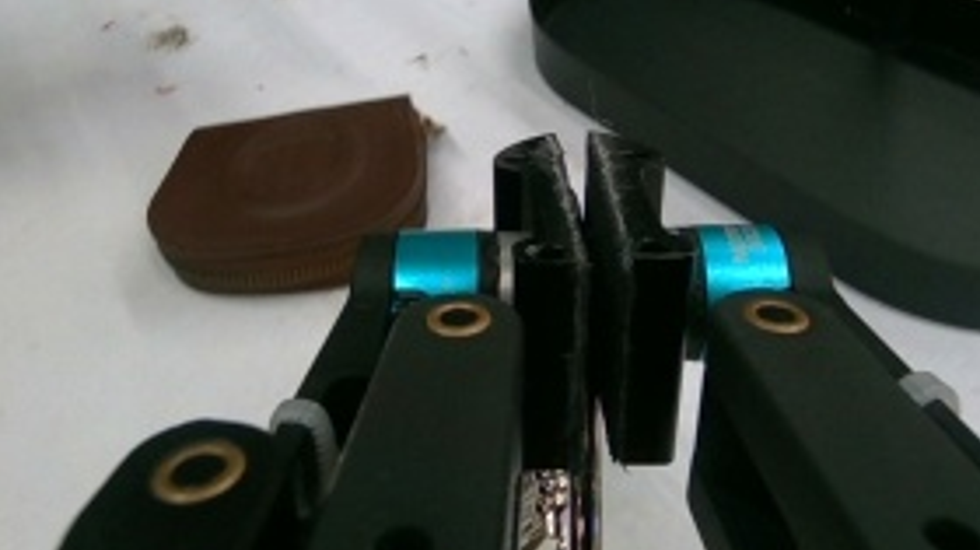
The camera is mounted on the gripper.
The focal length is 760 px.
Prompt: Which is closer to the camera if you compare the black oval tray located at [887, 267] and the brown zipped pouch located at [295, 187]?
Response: black oval tray

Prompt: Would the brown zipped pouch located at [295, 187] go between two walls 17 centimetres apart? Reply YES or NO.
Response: YES

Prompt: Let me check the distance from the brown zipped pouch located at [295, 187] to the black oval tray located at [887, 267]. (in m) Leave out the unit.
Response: 0.21

